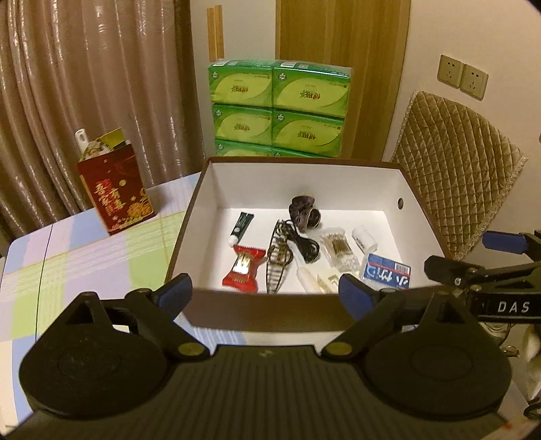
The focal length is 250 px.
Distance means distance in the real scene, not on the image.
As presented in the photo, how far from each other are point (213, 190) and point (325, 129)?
228 millimetres

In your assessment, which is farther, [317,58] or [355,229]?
[317,58]

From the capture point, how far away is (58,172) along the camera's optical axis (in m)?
0.96

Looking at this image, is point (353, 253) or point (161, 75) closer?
point (353, 253)

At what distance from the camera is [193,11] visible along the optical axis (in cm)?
80.8

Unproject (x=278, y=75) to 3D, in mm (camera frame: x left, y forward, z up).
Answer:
(-18, 386, 242)

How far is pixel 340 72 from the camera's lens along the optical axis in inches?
13.99

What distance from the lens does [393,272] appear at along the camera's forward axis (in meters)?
0.33

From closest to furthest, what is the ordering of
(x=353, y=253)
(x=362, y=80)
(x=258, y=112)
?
(x=353, y=253), (x=258, y=112), (x=362, y=80)

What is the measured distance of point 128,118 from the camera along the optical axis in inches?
42.75

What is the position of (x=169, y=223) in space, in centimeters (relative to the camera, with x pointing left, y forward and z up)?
(18.5, 45.2, -1.2)

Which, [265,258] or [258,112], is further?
[258,112]

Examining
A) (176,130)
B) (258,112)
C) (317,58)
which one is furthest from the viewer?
(176,130)

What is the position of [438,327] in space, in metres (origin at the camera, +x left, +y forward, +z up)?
(-0.054, 0.060, -0.035)

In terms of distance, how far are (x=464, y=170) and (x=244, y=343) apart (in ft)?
2.36

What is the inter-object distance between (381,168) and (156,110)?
1.16 meters

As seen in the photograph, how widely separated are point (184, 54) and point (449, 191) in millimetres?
1270

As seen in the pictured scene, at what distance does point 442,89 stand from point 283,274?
74.2 centimetres

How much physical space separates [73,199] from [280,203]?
1.30 meters

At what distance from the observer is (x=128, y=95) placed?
100.8cm

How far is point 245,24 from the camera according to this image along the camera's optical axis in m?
0.53

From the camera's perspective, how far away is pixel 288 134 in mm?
457

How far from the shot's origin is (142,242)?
0.42 m
